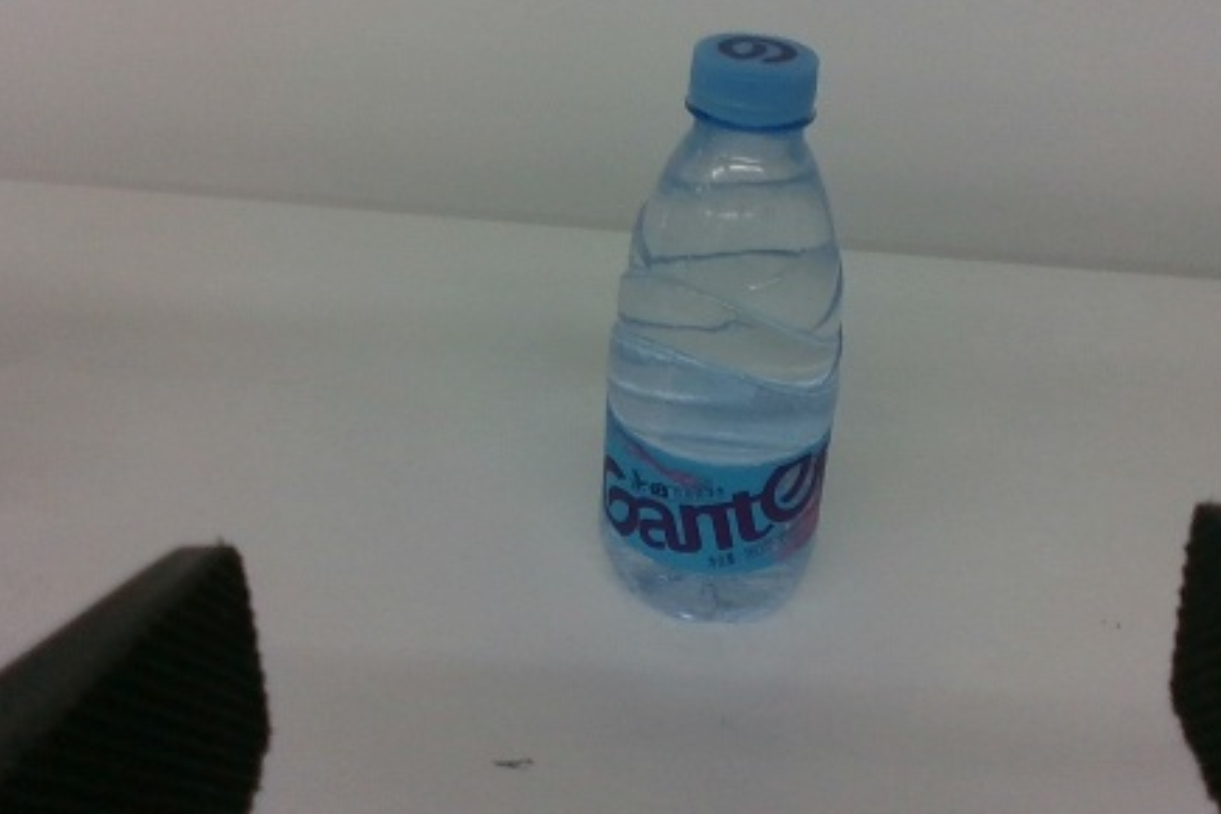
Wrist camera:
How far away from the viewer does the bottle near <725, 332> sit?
13 inches
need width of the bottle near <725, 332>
2 inches
